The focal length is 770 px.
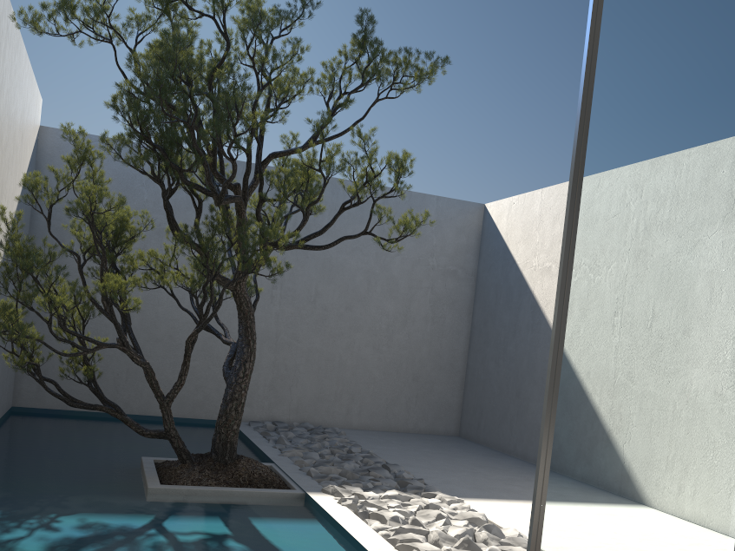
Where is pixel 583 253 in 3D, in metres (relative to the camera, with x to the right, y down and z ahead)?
(0.76, -0.07, 2.72)

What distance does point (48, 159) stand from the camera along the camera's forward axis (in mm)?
7655

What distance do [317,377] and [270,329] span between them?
0.74 meters

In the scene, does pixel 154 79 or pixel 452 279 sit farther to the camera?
pixel 452 279

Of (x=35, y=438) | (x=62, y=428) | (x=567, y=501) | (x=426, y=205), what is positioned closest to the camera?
(x=567, y=501)

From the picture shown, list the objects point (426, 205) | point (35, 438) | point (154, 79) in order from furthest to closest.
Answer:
1. point (426, 205)
2. point (35, 438)
3. point (154, 79)

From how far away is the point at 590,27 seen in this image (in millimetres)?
2745

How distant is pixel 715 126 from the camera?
2922 millimetres

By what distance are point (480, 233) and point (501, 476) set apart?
351 centimetres

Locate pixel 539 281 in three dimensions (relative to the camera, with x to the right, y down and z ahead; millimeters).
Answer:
(1726, 65, 7744)

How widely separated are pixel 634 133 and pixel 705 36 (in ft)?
1.56

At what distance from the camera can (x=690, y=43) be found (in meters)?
2.89

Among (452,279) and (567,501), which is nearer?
(567,501)

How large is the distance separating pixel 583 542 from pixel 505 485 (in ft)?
11.1

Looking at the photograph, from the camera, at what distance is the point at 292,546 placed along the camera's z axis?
383 centimetres

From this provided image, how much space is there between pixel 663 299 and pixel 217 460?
332 centimetres

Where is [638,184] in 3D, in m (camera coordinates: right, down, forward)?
(0.97, -0.32, 2.80)

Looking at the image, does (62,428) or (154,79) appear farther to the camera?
(62,428)

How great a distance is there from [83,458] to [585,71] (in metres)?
4.45

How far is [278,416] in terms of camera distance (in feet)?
27.1

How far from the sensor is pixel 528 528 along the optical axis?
457 cm

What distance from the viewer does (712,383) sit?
2.89m

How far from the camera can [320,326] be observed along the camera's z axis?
333 inches
